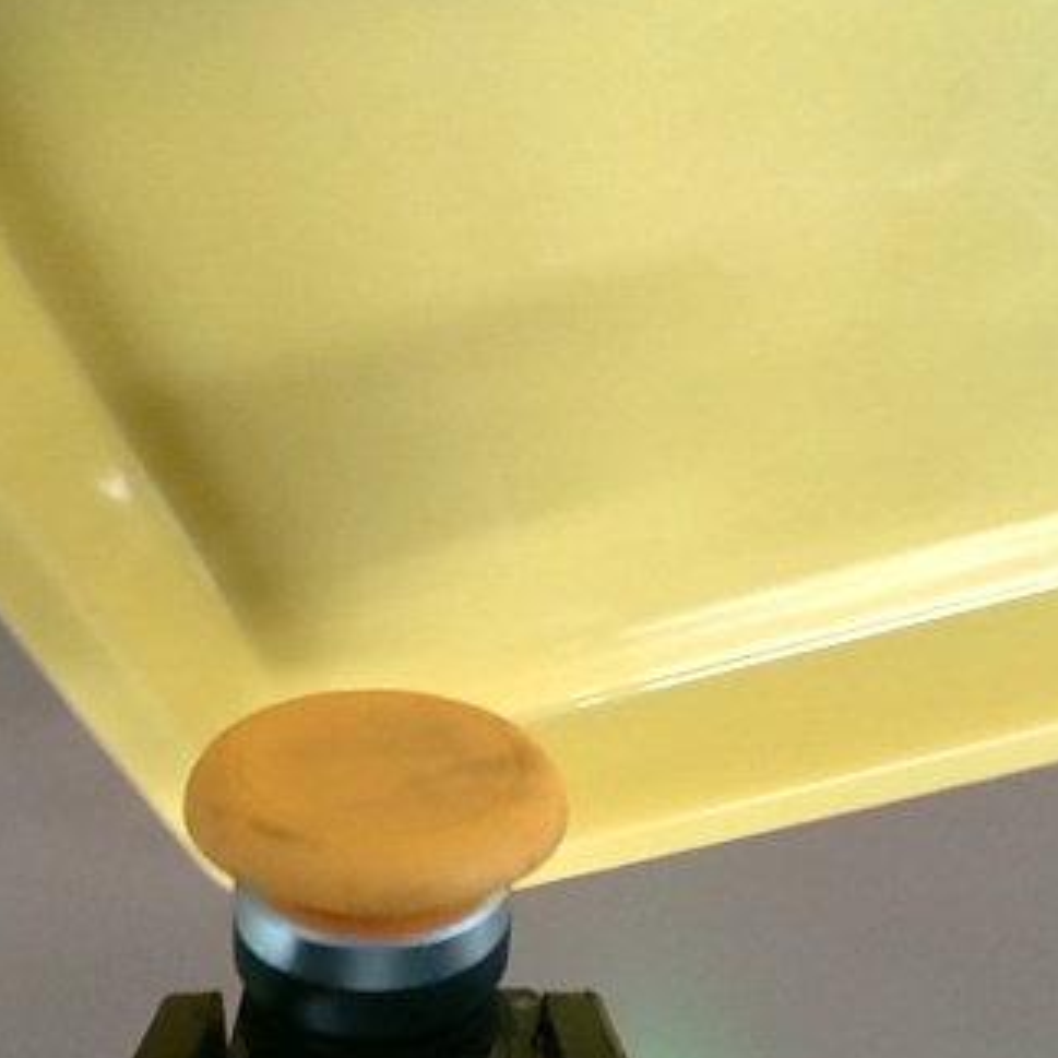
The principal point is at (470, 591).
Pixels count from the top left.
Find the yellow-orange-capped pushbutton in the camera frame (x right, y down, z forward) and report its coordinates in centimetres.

(-1.0, 2.2, 12.4)

